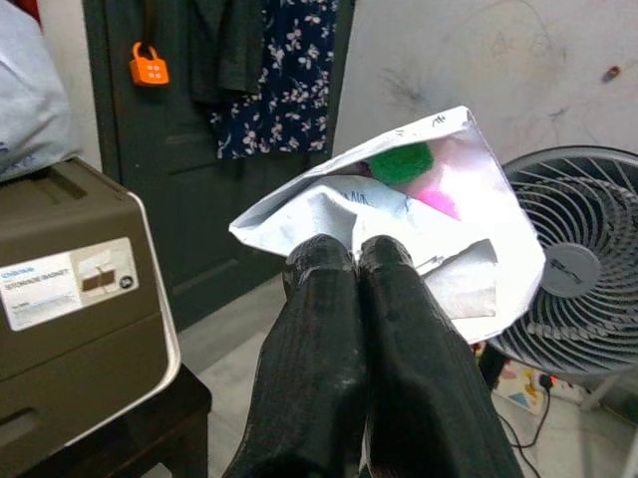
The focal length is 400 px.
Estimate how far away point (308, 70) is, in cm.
103.8
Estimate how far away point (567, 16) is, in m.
0.930
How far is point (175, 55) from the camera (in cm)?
82.2
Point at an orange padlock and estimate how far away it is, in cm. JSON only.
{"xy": [150, 72], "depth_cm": 75.0}
